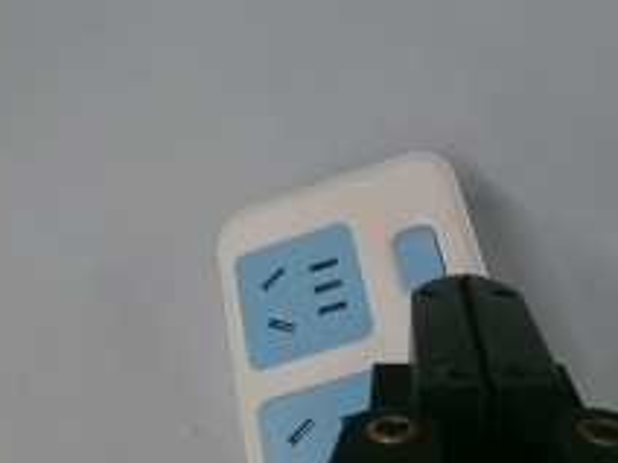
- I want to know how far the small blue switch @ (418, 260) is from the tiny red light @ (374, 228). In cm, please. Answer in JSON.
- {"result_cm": 1.6}
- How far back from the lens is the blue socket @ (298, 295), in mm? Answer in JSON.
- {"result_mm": 170}
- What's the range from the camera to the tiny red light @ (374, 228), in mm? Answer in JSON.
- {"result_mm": 170}
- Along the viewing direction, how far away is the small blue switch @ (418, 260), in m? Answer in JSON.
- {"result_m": 0.162}
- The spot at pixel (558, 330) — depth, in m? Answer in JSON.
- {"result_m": 0.170}
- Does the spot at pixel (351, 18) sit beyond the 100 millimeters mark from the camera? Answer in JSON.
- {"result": true}
